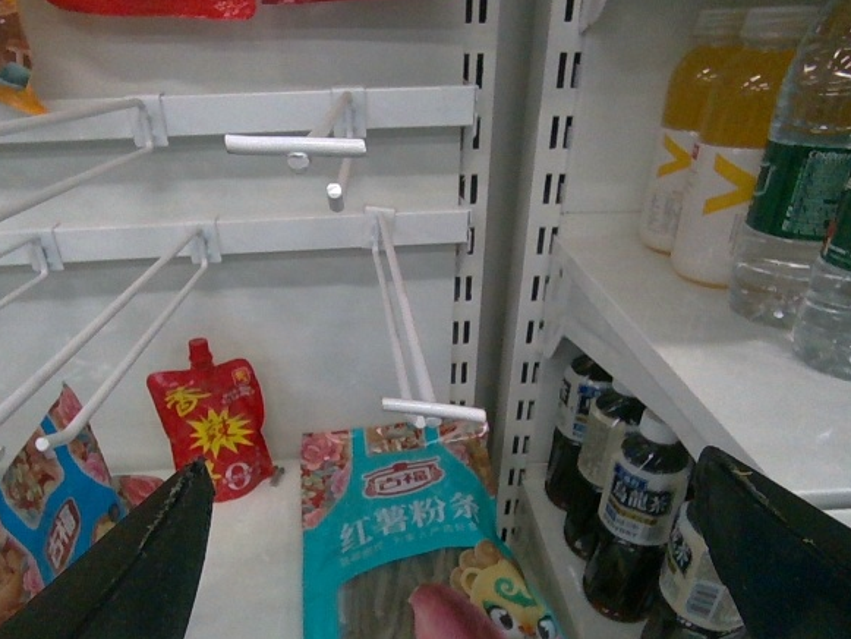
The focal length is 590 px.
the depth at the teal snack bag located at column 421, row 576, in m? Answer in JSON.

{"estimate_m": 0.457}

